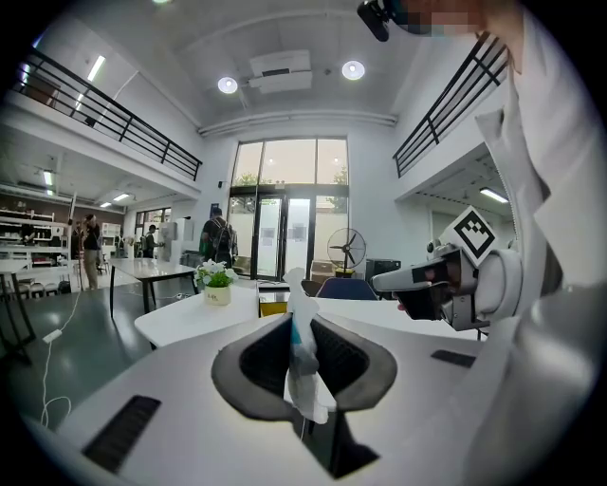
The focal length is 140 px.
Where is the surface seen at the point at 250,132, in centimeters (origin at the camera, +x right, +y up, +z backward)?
(-152.9, 349.5, -375.2)

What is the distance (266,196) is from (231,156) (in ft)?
5.82

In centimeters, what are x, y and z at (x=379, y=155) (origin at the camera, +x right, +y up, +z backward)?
(221.6, 240.1, -326.6)

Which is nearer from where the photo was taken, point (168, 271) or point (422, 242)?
point (168, 271)

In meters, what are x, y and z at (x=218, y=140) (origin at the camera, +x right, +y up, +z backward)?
(-2.706, 3.420, -3.838)

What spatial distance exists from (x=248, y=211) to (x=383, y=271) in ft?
12.07

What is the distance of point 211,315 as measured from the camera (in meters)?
0.45

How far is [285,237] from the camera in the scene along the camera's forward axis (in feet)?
12.23

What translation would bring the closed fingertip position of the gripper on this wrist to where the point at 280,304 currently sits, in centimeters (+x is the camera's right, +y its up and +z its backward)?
(-8.0, -18.3, -40.7)

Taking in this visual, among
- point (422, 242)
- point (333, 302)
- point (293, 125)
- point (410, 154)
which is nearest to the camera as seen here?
point (333, 302)

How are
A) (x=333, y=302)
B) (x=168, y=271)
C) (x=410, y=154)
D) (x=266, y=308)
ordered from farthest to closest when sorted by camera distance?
(x=410, y=154)
(x=168, y=271)
(x=333, y=302)
(x=266, y=308)

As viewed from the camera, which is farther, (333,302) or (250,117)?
(250,117)

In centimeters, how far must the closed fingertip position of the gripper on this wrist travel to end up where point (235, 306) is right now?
58.3

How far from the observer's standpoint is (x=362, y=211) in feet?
10.88

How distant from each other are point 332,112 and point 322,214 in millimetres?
2875

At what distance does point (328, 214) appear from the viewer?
365.2cm

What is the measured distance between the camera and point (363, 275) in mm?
3064

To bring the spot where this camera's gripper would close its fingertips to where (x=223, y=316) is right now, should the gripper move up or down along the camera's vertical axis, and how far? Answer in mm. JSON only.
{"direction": "down", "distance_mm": 223}

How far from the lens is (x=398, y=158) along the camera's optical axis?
3.00 metres

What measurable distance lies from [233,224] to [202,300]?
3752 millimetres

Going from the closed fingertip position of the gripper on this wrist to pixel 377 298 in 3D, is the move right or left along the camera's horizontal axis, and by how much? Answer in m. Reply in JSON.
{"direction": "right", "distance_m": 0.480}

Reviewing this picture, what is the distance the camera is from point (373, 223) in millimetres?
3260

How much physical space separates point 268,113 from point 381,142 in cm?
331.6

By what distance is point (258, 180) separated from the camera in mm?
3861

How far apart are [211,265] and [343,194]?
11.967 ft

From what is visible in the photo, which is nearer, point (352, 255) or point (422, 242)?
point (352, 255)

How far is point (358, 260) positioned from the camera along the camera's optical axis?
260.3 centimetres
